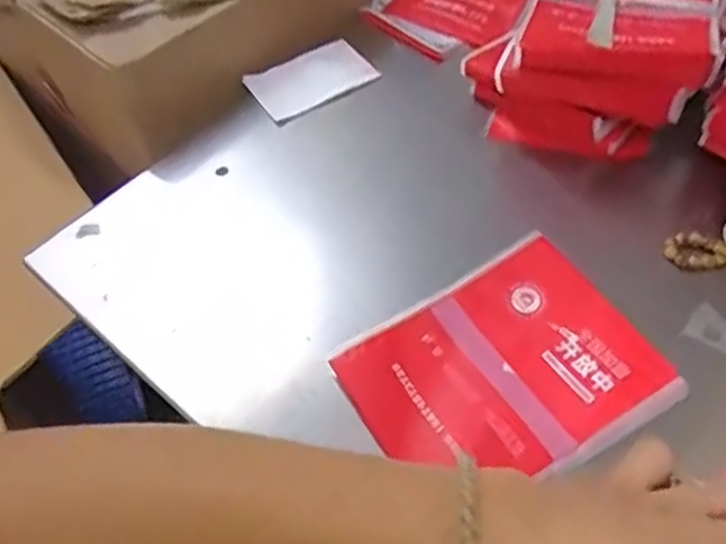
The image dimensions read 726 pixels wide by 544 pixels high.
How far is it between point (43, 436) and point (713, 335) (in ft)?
1.166

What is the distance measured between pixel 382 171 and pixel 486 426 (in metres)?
0.301

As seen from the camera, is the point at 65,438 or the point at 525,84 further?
the point at 525,84

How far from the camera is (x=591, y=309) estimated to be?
41.3 cm

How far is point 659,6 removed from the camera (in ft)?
1.589

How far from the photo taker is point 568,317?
1.355 ft

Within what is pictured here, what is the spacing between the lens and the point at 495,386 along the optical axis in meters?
0.393

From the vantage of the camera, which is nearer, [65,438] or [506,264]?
[65,438]

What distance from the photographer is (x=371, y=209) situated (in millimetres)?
630

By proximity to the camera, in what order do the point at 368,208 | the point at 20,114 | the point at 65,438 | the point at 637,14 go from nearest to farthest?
the point at 65,438, the point at 637,14, the point at 368,208, the point at 20,114

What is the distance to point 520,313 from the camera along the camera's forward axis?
1.370 feet

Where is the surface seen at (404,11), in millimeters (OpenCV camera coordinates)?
(37, -232, 616)

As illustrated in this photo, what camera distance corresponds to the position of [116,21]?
1.816 feet

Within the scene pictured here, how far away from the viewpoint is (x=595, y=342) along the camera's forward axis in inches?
15.64

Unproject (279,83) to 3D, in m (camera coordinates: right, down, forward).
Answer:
(-0.069, -0.155, 0.570)

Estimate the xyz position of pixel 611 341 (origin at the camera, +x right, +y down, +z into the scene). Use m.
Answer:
(0.144, 0.040, 0.400)

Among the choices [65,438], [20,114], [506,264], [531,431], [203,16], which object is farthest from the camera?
[20,114]

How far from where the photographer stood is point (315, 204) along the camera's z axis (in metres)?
0.604

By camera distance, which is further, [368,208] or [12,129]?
[12,129]

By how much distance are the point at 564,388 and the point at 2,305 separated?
1.188 m

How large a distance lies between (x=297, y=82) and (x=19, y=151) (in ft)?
2.193

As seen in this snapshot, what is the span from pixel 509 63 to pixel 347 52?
159 mm

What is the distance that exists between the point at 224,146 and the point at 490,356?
0.913ft
